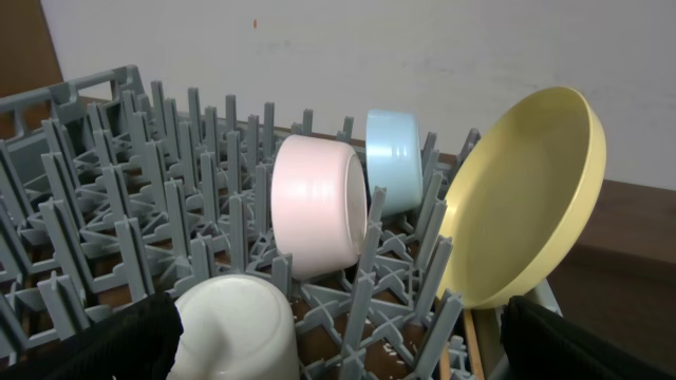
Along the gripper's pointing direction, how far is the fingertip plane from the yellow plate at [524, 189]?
7.0 inches
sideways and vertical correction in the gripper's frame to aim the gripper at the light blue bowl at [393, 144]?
right: 1.9 inches, down: 1.1 inches
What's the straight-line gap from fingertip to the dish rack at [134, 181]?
15.3 inches
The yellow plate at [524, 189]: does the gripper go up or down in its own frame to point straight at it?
down
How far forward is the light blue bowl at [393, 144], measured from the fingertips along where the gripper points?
9.2 inches
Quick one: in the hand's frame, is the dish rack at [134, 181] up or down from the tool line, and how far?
down: 3.6 inches
